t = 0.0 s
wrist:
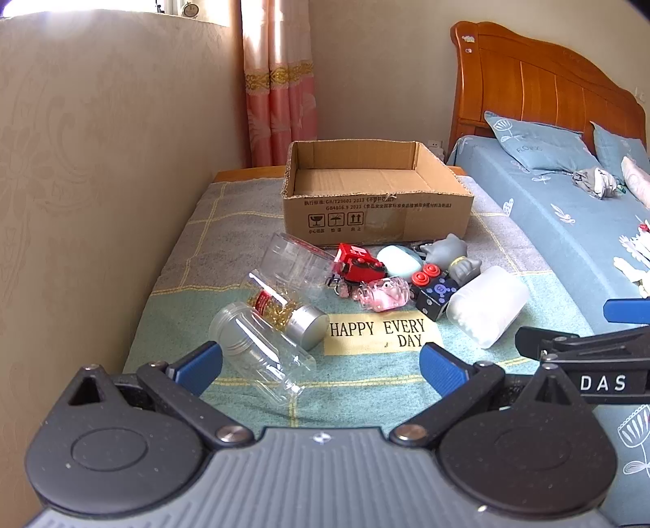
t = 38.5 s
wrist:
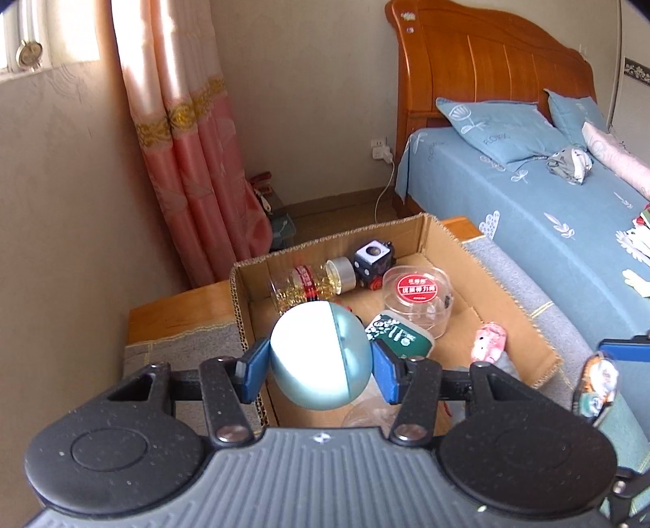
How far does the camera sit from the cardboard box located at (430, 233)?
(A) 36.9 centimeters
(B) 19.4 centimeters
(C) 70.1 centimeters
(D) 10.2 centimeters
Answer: (A)
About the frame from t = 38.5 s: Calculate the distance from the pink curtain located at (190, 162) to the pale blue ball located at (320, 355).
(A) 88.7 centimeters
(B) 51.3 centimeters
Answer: (B)
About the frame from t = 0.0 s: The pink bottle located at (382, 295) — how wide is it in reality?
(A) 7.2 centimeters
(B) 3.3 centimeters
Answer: (B)
